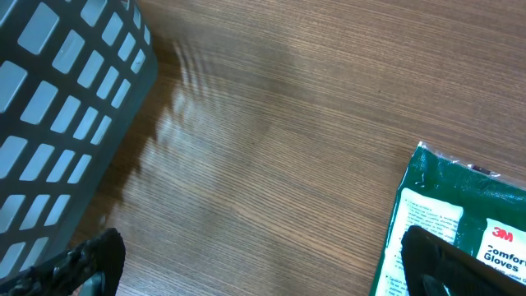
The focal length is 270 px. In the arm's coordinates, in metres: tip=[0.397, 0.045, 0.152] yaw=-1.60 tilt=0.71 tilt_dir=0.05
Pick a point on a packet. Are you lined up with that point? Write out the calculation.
Packet: pixel (457, 200)
Where the gripper would land if it went straight down: (274, 227)
Error right in the image ≈ 0.163 m
Error up in the image ≈ 0.025 m
Image right, in the arm's axes = (cos(yaw), sin(yaw)) = (cos(-1.60), sin(-1.60)) = (-0.029, -1.000)
Image up, in the arm's axes = (-sin(yaw), cos(yaw)) = (1.000, -0.029)
Move = error right × image right + error up × image up = 0.163 × (-0.029, -1.000) + 0.025 × (1.000, -0.029) = (0.020, -0.164) m
Goal = tip + move = (0.397, 0.045) + (0.020, -0.164) = (0.417, -0.119) m
Length of the move = √(0.020² + (-0.164)²) = 0.165 m
Lined up (within 0.02 m)? 0.165 ≥ 0.02, so no
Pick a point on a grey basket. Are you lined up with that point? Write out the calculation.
Grey basket: pixel (79, 62)
Where the gripper would land if it went straight down: (274, 227)
Error right in the image ≈ -0.129 m
Error up in the image ≈ 0.111 m
Image right, in the arm's axes = (cos(yaw), sin(yaw)) = (cos(-1.60), sin(-1.60)) = (-0.029, -1.000)
Image up, in the arm's axes = (-sin(yaw), cos(yaw)) = (1.000, -0.029)
Move = error right × image right + error up × image up = -0.129 × (-0.029, -1.000) + 0.111 × (1.000, -0.029) = (0.115, 0.126) m
Goal = tip + move = (0.397, 0.045) + (0.115, 0.126) = (0.512, 0.171) m
Length of the move = √(0.115² + 0.126²) = 0.171 m
Lined up (within 0.02 m)? 0.171 ≥ 0.02, so no
